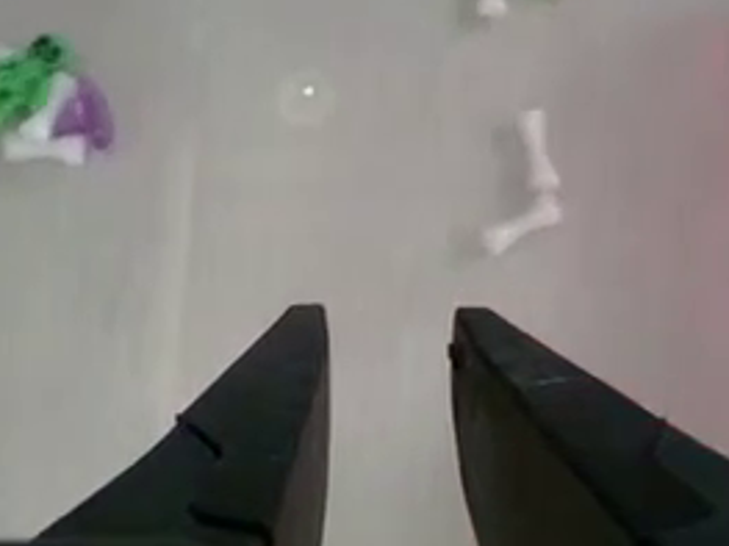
Give me the range from the camera to point (18, 156). Measure in centimetres. Leave out the unit.
25.8

What's the range from the camera to point (375, 442)? Measure in centimetres. Leave out the unit.
24.4

the camera and point (81, 430) more than 10 cm apart? True or false?
True

Please report the distance between the lens and point (439, 389). Measure in centimetres. Leave out the unit.
24.7

Would point (106, 95) be more than 20 cm from the camera in this shot? True or false?
True

I'd like the distance from the camera to point (569, 225). Measure in centimetres. Leave out the unit.
25.7

